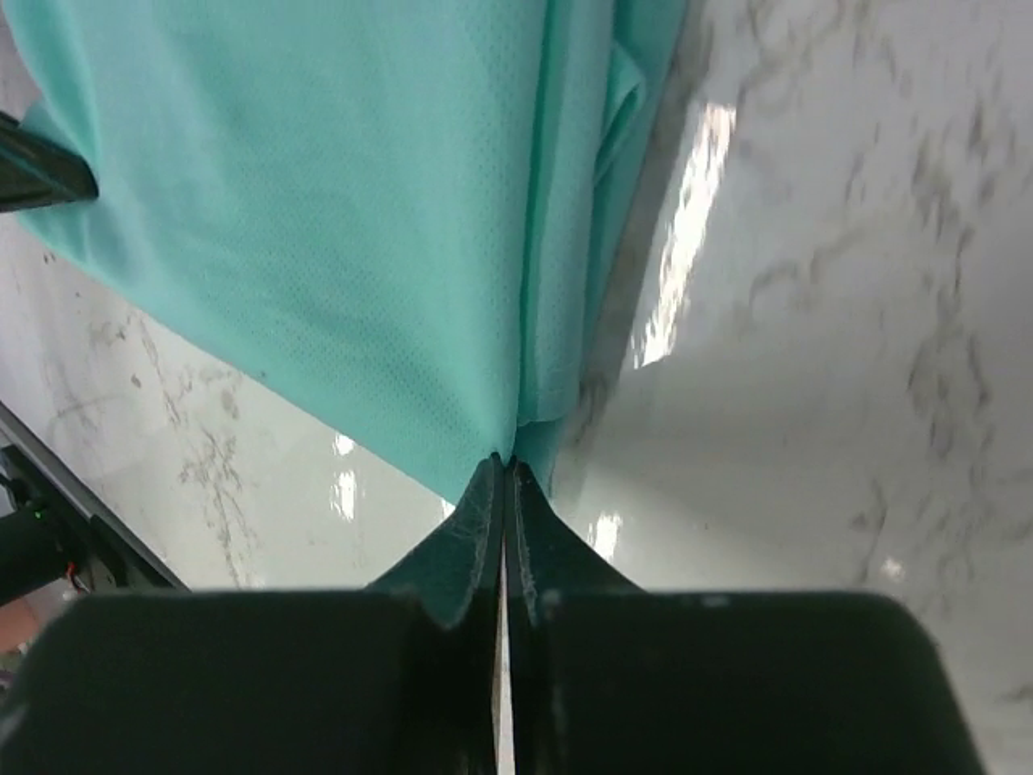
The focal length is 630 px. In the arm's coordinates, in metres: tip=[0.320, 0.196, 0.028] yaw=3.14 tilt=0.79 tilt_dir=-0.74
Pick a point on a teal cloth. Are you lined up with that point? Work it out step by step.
Teal cloth: pixel (363, 197)
Where the gripper would land, going straight down: (546, 449)
Gap right in the picture ≈ -0.054 m
Gap up in the picture ≈ 0.061 m
Picture right, in the arm's axes = (cos(yaw), sin(yaw)) = (cos(3.14), sin(3.14)) = (-1.000, 0.002)
Picture up, in the arm's axes = (-sin(yaw), cos(yaw)) = (-0.002, -1.000)
Move = gap right * picture right + gap up * picture up = -0.054 * (-1.000, 0.002) + 0.061 * (-0.002, -1.000) = (0.054, -0.061) m
New position = tip + move = (0.320, 0.196) + (0.054, -0.061) = (0.374, 0.135) m
Length of the move = sqrt(0.054^2 + (-0.061)^2) = 0.081 m
Lined up (within 0.02 m)? 0.081 >= 0.02, so no
